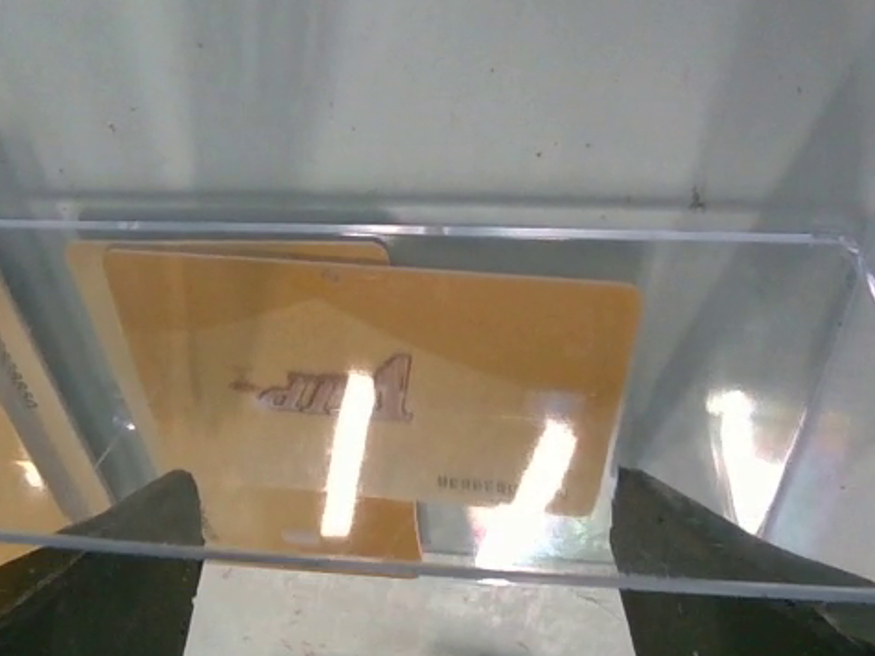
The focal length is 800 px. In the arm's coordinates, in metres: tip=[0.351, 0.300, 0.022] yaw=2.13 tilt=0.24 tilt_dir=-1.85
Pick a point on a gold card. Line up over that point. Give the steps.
Gold card: at (468, 363)
Going straight down, the gripper lands at: (409, 473)
Offset right in the image ≈ 0.010 m
Offset up in the image ≈ 0.026 m
Image right, in the arm's axes = (cos(yaw), sin(yaw)) = (cos(2.13), sin(2.13)) = (-0.531, 0.848)
Image up, in the arm's axes = (-sin(yaw), cos(yaw)) = (-0.848, -0.531)
Move = offset right × image right + offset up × image up = 0.010 × (-0.531, 0.848) + 0.026 × (-0.848, -0.531) = (-0.027, -0.005) m
Target = tip + move = (0.351, 0.300) + (-0.027, -0.005) = (0.324, 0.295) m
Distance to move = √((-0.027)² + (-0.005)²) = 0.027 m
Lined up before the move (within 0.02 m)? 0.027 ≥ 0.02, so no
